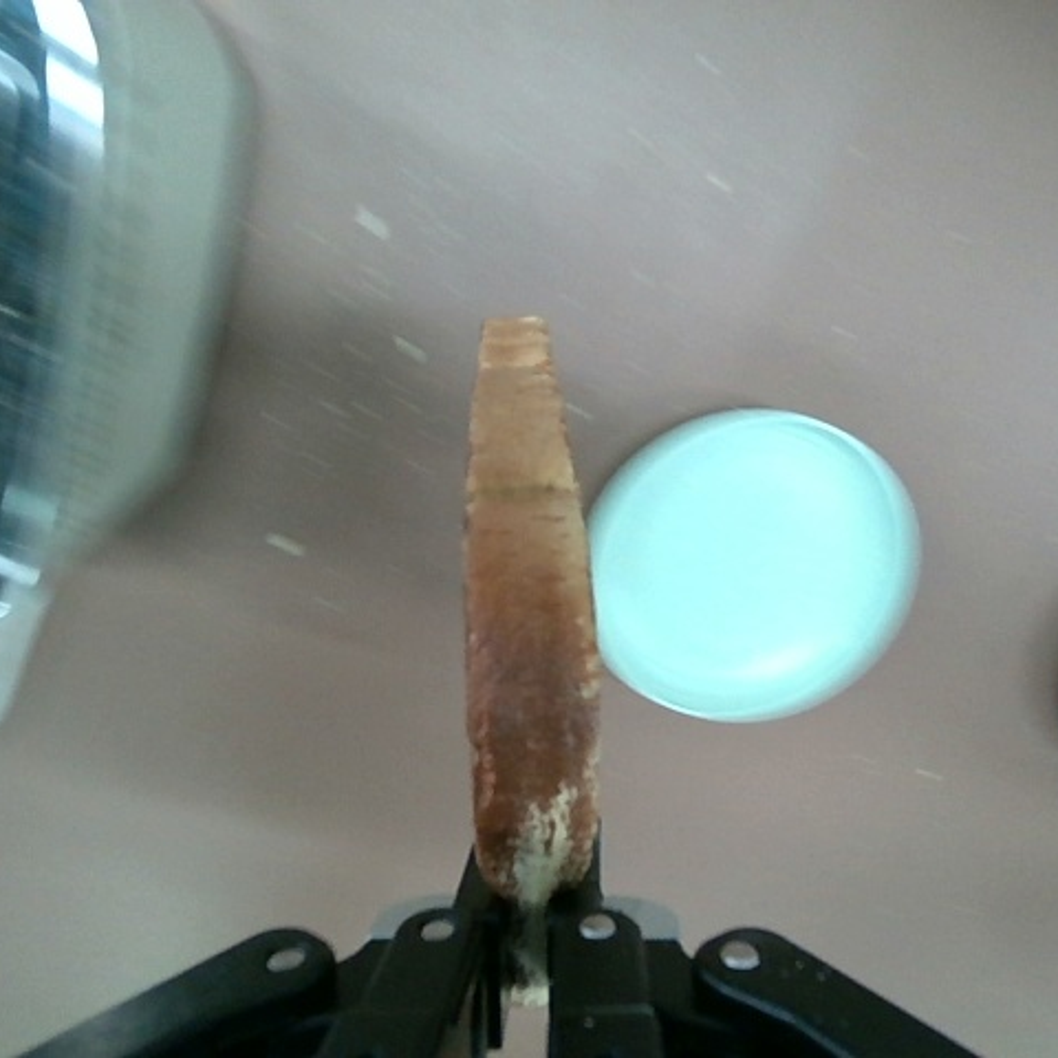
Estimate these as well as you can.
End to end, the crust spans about 11 cm.
